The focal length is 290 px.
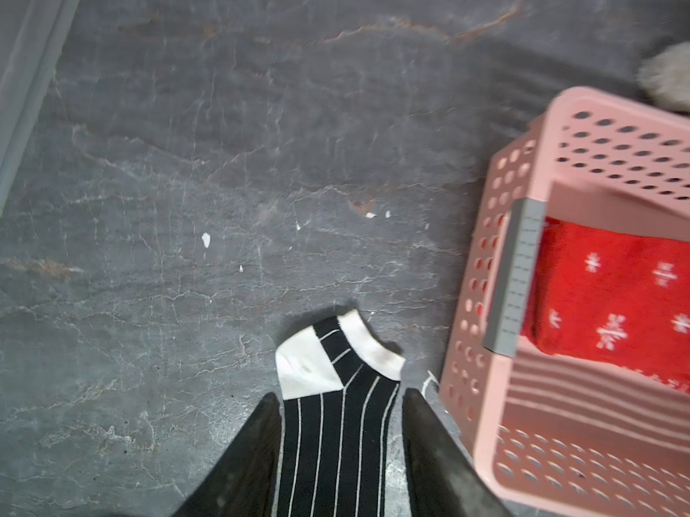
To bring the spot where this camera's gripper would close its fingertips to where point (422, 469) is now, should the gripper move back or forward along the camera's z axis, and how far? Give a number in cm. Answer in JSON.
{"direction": "back", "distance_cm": 2.1}

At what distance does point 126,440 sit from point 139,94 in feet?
0.819

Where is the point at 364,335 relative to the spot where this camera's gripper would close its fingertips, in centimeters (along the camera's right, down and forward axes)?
(1.6, 0.9, 12.9)

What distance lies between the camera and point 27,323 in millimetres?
214

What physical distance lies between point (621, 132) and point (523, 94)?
86 millimetres

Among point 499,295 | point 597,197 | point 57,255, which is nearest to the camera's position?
point 499,295

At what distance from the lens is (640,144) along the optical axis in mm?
189

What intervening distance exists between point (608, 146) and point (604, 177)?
0.149 feet

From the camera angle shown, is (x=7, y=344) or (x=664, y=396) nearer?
(x=7, y=344)

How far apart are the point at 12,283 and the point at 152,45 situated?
20.2 centimetres

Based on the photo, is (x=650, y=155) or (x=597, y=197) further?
(x=597, y=197)

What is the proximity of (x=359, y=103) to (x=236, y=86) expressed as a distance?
0.327ft

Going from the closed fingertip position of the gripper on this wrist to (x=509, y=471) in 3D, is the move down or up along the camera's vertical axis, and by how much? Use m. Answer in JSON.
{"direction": "down", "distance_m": 0.065}

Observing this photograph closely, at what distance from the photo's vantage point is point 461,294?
0.231 metres

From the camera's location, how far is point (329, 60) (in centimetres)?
23.3

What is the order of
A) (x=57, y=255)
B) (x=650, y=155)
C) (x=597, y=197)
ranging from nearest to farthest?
1. (x=650, y=155)
2. (x=57, y=255)
3. (x=597, y=197)

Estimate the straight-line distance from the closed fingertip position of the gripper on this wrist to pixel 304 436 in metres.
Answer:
0.152

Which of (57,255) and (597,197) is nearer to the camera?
(57,255)

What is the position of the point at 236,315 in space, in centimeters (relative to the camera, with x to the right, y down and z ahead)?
(-8.5, 4.1, 22.6)

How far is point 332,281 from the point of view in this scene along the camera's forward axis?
0.231 meters

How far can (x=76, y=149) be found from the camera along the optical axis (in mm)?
219

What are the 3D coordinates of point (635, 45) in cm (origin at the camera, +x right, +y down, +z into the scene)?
(25.7, -17.7, 25.2)

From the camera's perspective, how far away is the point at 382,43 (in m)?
0.235

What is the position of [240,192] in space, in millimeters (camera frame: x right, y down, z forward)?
(-83, -49, 227)

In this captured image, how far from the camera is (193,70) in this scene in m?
0.226

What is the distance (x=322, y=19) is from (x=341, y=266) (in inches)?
7.56

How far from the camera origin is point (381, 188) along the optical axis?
234mm
